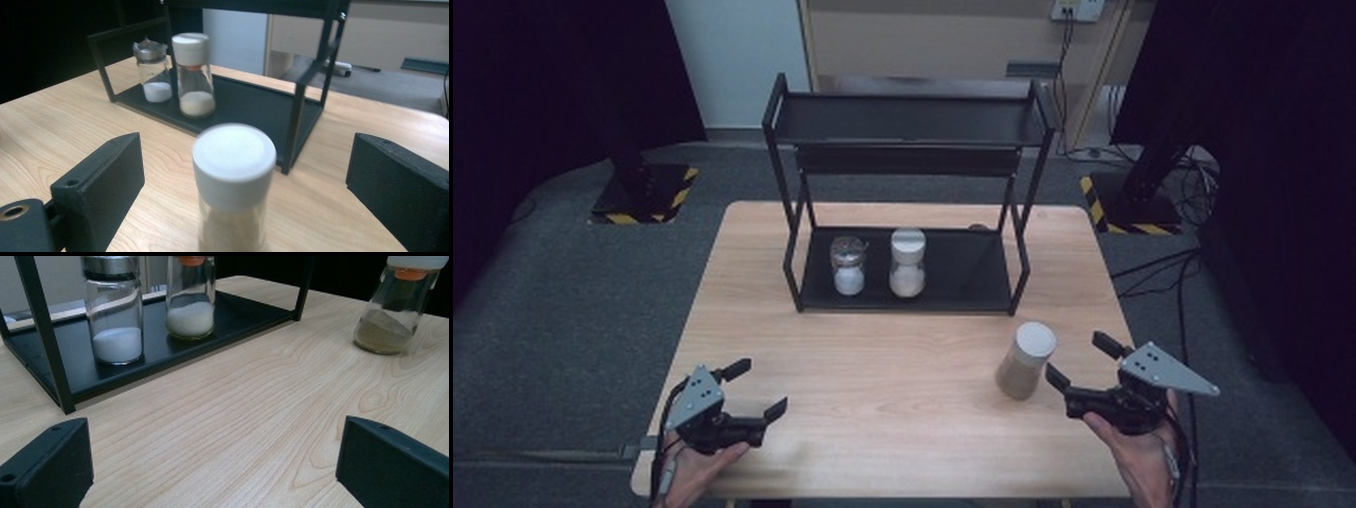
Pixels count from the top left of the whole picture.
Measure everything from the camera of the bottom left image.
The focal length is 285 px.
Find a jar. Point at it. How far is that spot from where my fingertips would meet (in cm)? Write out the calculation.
Where the fingertips would meet: pixel (208, 432), depth ≈ 11.4 cm
Jar: pixel (393, 308), depth ≈ 34.3 cm
Forward = object depth − fingertip depth = 34.3 − 11.4 = 22.9 cm
Right of the fingertips ≈ 24.6 cm
Down from the fingertips ≈ -13.5 cm
Straight-line distance = √(forward² + right² + down²) = √(22.9² + 24.6² + (-13.5)²) = 36.2 cm
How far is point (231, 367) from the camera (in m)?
0.34
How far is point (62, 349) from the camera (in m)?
0.35
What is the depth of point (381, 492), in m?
0.08
